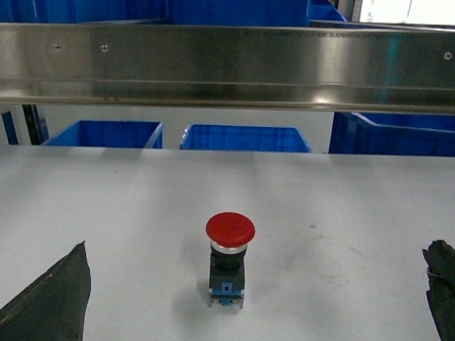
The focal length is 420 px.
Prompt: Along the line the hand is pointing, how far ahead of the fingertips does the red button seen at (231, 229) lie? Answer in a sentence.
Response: Along the gripper's pointing direction, the red button seen at (231, 229) lies ahead of the fingertips by 7.1 inches.

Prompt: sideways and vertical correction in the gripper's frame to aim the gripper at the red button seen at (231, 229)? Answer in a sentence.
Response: To center the red button seen at (231, 229) on the tool axis, the gripper moves 0.1 inches right and 5.0 inches down.

